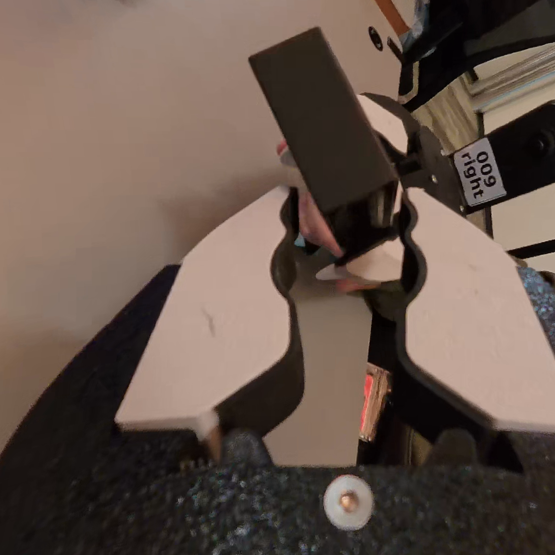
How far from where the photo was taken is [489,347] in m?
0.069

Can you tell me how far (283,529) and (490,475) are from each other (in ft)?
0.086

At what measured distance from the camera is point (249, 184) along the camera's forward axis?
11.45 inches

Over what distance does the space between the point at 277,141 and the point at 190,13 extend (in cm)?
10.6

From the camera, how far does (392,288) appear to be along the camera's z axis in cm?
33.6

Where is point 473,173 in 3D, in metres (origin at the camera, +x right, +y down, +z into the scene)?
(0.132, -0.071, 0.245)

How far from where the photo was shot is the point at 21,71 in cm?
20.5

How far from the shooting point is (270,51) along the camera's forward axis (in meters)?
0.112

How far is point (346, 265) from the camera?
157 millimetres

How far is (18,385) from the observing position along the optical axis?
189 mm

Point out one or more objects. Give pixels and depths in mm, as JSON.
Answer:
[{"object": "switch", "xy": [323, 124], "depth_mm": 107}]

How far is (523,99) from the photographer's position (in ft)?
10.413

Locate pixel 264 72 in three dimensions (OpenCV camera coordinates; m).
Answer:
(-0.003, -0.060, 0.112)
